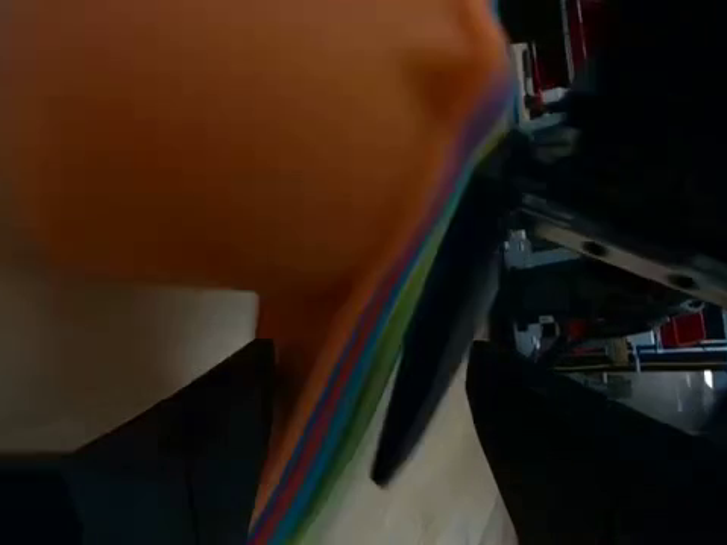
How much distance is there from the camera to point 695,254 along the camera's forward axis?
4.58 inches

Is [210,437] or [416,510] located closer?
[210,437]

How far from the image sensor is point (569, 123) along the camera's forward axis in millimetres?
127

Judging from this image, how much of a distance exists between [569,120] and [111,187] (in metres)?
0.113

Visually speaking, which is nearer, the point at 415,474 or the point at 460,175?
the point at 460,175

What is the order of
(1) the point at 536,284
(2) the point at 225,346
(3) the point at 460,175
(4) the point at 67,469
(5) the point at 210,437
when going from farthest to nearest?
(1) the point at 536,284 → (2) the point at 225,346 → (3) the point at 460,175 → (5) the point at 210,437 → (4) the point at 67,469

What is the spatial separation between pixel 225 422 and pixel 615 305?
1.472 ft

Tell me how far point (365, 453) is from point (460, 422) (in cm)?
16.6

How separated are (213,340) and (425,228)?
0.070 m

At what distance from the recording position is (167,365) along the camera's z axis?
0.404 feet

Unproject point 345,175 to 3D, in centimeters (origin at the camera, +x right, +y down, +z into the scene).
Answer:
(-0.4, -2.2, 11.0)

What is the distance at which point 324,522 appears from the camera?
0.593 feet

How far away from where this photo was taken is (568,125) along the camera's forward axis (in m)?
0.127

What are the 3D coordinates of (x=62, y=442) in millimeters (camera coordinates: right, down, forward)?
(-62, 35, 96)

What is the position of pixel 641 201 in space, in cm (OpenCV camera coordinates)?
(6.5, -1.7, 12.0)

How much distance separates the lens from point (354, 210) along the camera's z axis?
0.369 ft

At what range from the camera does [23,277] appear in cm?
9.3

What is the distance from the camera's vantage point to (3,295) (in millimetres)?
88

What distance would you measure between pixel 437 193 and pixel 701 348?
12.520ft

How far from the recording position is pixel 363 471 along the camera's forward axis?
0.214 meters

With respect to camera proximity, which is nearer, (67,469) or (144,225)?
(67,469)

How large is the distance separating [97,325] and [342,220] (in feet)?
0.197

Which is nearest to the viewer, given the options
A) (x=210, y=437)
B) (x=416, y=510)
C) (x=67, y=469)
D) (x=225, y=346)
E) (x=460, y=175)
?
(x=67, y=469)
